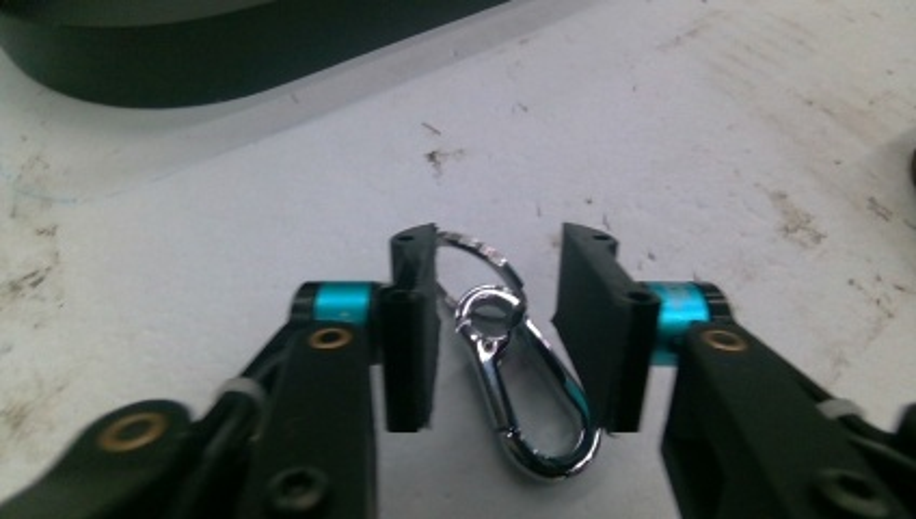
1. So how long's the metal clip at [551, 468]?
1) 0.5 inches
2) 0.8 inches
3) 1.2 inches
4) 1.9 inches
4) 1.9 inches
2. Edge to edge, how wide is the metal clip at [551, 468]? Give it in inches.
0.8 inches
